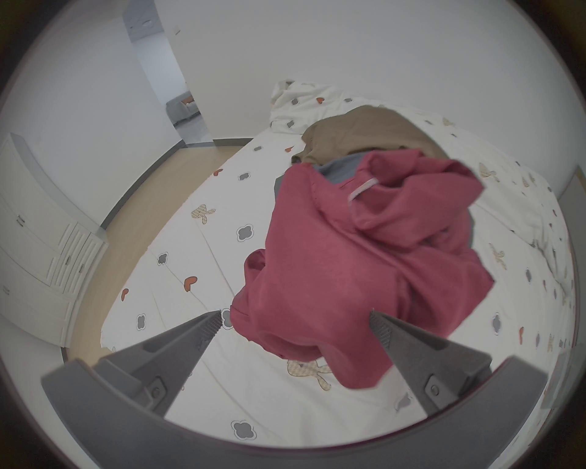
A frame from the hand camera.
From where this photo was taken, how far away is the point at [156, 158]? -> roughly 170.4 centimetres
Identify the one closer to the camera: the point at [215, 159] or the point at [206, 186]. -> the point at [206, 186]
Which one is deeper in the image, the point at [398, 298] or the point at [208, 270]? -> the point at [208, 270]
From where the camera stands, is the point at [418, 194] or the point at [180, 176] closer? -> the point at [418, 194]
